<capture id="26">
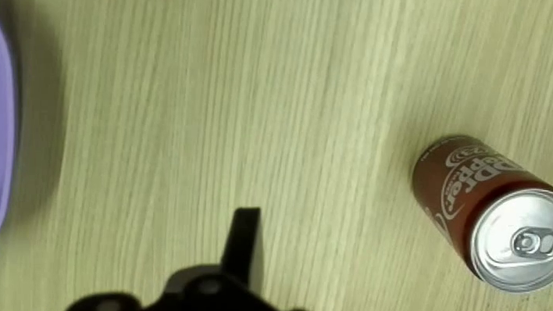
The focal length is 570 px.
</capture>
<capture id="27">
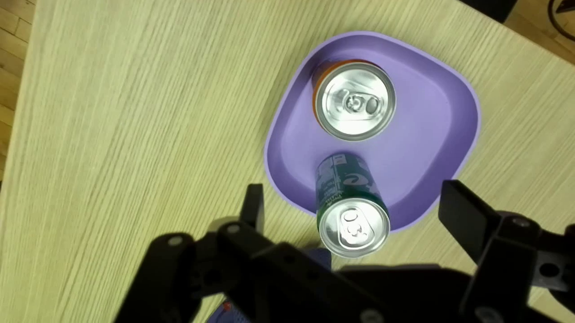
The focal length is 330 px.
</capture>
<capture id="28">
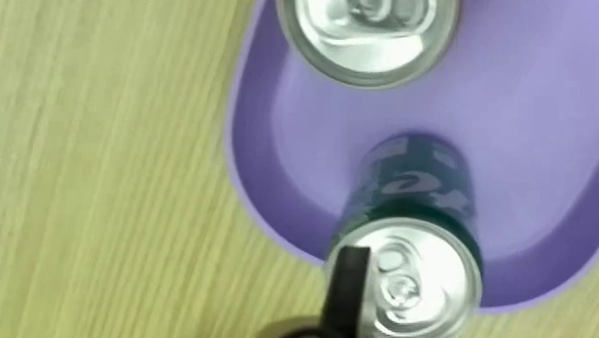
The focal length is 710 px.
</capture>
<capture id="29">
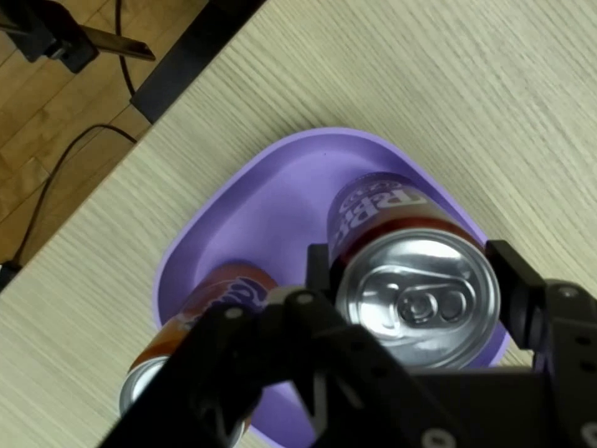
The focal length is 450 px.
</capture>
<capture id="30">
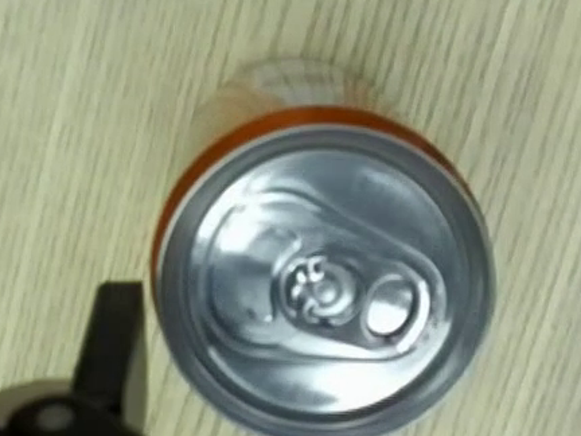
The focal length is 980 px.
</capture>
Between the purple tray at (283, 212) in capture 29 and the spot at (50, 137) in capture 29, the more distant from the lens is the spot at (50, 137) in capture 29.
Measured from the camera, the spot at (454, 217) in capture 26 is 0.284 metres away.
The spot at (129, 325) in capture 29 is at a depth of 0.309 metres.
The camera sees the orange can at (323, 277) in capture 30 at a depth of 0.158 metres.
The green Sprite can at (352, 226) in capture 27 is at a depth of 0.251 metres.
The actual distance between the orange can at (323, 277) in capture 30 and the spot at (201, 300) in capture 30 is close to 0.020 metres.
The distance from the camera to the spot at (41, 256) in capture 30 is 0.261 metres.
